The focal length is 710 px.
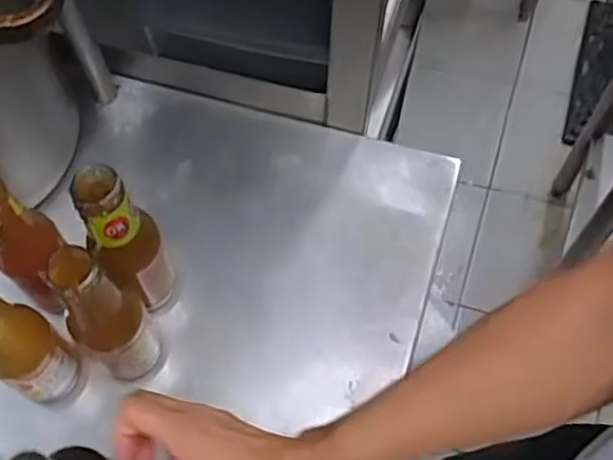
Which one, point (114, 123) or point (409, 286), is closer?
point (409, 286)

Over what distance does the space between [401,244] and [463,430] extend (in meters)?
0.258

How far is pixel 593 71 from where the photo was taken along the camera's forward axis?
6.169 ft

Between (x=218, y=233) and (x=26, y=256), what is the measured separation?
199 mm

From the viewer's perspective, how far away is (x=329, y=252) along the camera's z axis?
682mm

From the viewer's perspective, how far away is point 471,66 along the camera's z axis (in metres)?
1.874

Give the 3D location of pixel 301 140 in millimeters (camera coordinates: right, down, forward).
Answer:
(-8, -88, 727)

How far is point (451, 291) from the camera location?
5.399 ft

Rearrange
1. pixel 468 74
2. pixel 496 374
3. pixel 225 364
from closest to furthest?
pixel 496 374 < pixel 225 364 < pixel 468 74

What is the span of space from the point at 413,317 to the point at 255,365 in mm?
148

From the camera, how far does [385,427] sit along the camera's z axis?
45.9 centimetres

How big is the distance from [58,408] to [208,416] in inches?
8.66

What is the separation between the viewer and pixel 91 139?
2.370 feet

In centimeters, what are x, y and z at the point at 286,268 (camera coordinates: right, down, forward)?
(-2.1, 3.8, 67.3)

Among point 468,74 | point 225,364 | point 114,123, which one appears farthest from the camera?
point 468,74

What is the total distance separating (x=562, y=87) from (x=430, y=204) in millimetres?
1318

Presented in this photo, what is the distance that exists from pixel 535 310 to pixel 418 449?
0.373 feet

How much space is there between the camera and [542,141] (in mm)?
1877

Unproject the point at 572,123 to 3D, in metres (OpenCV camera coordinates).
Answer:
(0.604, -0.239, 1.742)

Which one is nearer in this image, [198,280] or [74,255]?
[74,255]

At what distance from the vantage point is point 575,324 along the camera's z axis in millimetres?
430

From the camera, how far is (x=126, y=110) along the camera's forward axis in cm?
73.5
